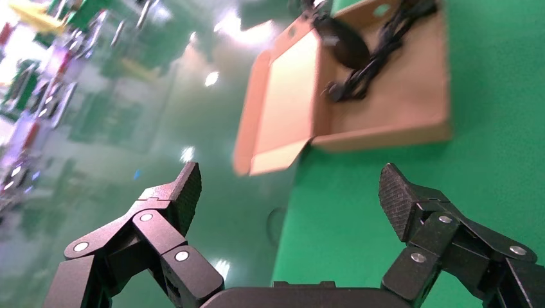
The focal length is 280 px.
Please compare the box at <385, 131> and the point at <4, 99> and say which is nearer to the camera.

box at <385, 131>

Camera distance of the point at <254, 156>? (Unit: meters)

0.563

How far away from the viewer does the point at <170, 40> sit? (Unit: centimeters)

281.4

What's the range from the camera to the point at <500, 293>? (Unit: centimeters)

8.7

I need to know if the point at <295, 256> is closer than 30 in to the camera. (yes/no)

yes

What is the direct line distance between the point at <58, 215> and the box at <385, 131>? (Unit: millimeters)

3546

